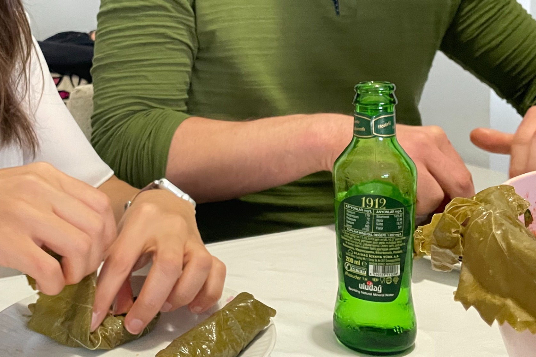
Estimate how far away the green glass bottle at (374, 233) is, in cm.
72.3
